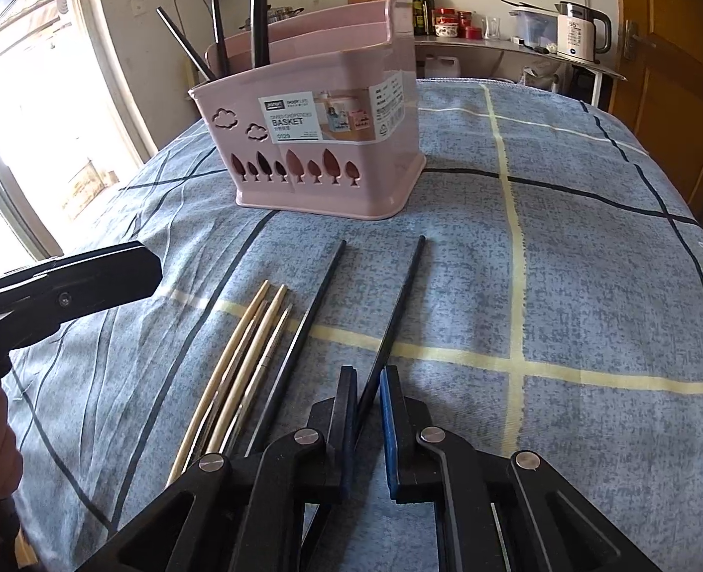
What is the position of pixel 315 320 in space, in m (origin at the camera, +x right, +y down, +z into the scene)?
(-0.018, 0.017, 0.152)

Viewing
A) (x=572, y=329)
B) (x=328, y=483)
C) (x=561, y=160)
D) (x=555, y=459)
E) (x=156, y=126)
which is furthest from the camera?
(x=156, y=126)

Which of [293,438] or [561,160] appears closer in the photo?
[293,438]

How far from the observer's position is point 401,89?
0.521 feet

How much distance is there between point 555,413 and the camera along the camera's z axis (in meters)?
0.10

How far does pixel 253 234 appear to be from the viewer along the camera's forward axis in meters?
0.20

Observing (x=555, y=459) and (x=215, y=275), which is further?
(x=215, y=275)

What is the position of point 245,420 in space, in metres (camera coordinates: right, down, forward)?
(-0.049, 0.060, 0.124)

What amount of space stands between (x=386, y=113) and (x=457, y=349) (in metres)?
0.13

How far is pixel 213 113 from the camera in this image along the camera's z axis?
6.94 inches

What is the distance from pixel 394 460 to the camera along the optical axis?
70mm

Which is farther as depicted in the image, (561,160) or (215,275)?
(561,160)

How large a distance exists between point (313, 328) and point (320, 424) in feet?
0.22

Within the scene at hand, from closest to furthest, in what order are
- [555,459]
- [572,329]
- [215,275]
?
[555,459] < [572,329] < [215,275]

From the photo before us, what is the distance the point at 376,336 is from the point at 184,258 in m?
0.16

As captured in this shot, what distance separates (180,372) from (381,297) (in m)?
0.12

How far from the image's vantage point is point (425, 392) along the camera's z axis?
11.7 centimetres

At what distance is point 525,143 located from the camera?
0.770ft

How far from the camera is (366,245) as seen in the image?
17.8 cm

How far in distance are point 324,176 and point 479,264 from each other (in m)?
0.11

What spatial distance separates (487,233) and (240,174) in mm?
187

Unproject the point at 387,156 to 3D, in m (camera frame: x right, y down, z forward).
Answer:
(0.021, -0.077, 0.171)

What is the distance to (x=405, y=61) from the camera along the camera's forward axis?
0.15 metres
